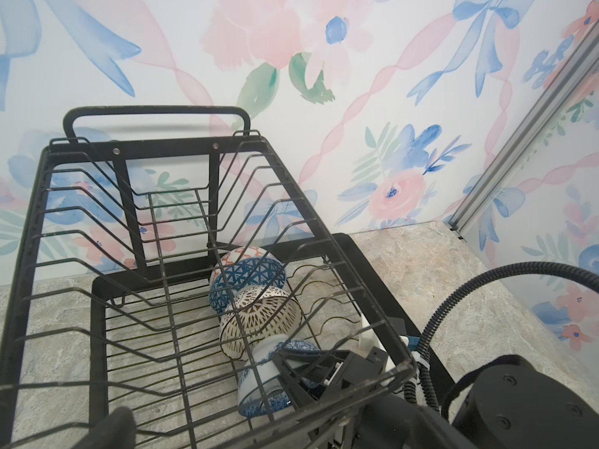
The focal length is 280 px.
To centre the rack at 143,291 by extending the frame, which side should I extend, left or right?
Left.
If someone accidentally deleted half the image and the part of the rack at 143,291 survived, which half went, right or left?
Right.
